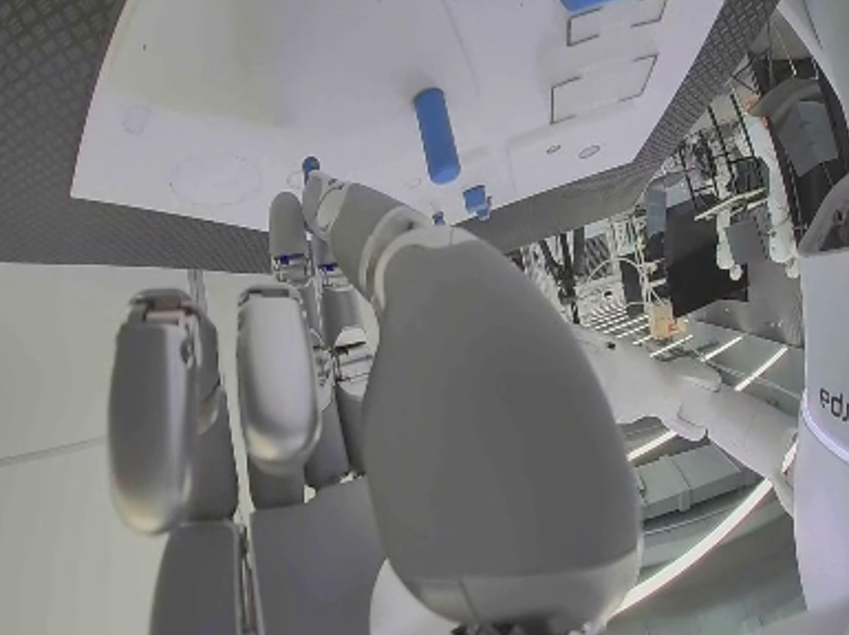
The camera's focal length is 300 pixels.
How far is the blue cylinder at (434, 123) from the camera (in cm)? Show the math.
True size ≈ 4.5 cm
Edge pixels: (427, 89), (447, 181)
Size in the image = sqrt((447 - 427)^2 + (181 - 89)^2) = 94 px
Distance = focal length * true size / size in the image = 300 * 4.5 / 94 = 14.4 cm
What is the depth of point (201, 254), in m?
0.292
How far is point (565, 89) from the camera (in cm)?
15.4
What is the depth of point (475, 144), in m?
0.214
